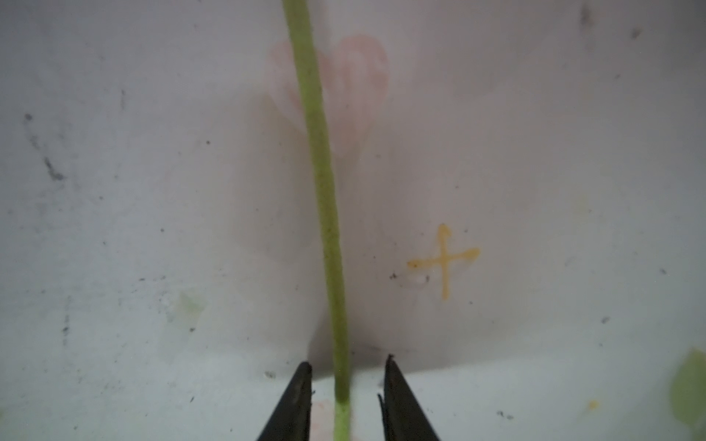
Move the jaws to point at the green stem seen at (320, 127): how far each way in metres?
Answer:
left 0.009, up 0.080
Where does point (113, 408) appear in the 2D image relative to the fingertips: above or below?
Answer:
below
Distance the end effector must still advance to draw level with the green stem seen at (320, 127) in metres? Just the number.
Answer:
0.021
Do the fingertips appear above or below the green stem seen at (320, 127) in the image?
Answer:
below
